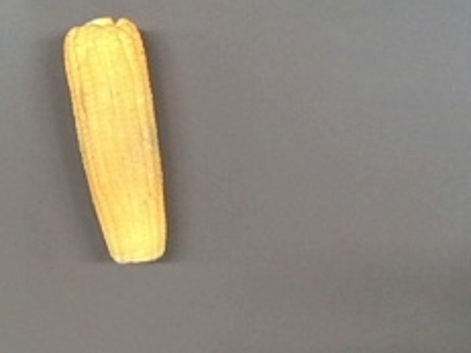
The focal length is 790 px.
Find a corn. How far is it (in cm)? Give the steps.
Pixel: (109, 82)
Edges: (97, 19), (140, 262)
Size in the image = √((140 − 97)² + (262 − 19)²) = 247 px
Real size ≈ 15.3 cm
Distance from the camera = focal length × real size ÷ size in the image = 790 × 15.3 ÷ 247 = 48.9 cm
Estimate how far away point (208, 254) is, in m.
0.542
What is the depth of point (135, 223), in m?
0.497
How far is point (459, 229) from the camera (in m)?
0.546
